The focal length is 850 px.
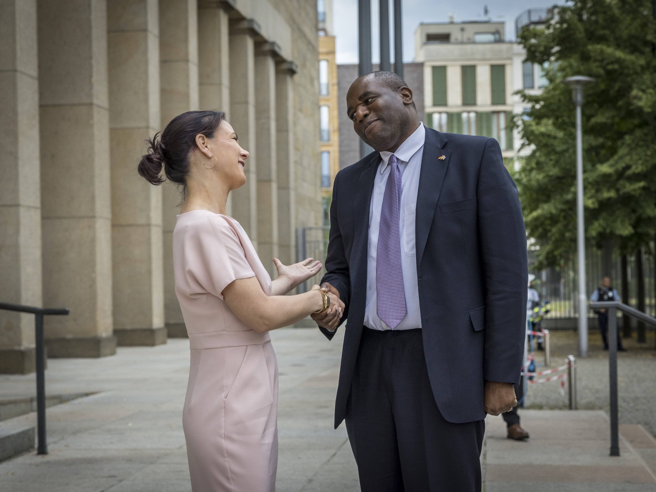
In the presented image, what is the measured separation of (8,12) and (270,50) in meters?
15.4

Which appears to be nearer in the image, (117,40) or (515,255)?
(515,255)

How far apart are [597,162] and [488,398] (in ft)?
66.8

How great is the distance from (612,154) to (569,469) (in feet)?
57.8

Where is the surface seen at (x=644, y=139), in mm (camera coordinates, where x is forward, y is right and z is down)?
(20920, 7795, -2619)

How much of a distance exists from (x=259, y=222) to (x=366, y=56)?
19.8m

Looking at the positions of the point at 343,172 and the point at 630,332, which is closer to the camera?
the point at 343,172

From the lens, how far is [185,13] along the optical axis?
19.9m

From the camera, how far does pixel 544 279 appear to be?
30451mm

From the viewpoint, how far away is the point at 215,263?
9.21 ft

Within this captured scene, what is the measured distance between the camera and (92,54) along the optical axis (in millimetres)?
15385

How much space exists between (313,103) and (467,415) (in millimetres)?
32235

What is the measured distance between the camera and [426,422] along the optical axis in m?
3.02

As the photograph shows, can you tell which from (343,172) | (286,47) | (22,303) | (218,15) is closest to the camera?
(343,172)

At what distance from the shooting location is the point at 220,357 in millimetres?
2929

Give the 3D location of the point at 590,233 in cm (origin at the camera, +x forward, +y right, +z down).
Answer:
(2178, 674, -32)

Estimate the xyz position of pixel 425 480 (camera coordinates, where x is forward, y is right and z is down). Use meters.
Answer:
(3.07, 0.35, 0.85)

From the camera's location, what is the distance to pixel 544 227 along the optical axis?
2436 centimetres

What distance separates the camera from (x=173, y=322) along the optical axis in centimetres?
2063

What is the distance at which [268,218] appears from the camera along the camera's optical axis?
26973 millimetres

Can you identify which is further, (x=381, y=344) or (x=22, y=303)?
(x=22, y=303)

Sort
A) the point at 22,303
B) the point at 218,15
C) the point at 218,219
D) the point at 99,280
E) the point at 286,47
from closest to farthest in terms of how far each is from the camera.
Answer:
the point at 218,219 < the point at 22,303 < the point at 99,280 < the point at 218,15 < the point at 286,47

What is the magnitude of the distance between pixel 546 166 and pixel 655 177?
9.78 ft
